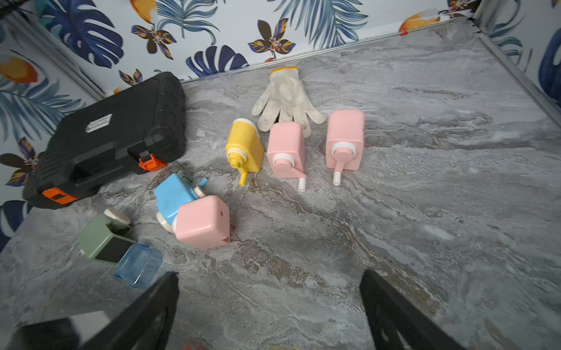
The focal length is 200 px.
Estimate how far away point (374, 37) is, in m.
0.563
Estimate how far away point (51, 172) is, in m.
0.443
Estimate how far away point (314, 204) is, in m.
0.336
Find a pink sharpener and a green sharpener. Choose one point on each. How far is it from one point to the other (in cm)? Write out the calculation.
Pink sharpener: at (345, 124), depth ~ 30.6 cm
Green sharpener: at (106, 238), depth ~ 33.6 cm
Offset in the image plane ~ 43.5 cm
Depth offset = 33.6 - 30.6 = 3.0 cm
Distance = sqrt(offset in the image plane**2 + depth offset**2) = sqrt(43.5**2 + 3.0**2) = 43.6 cm
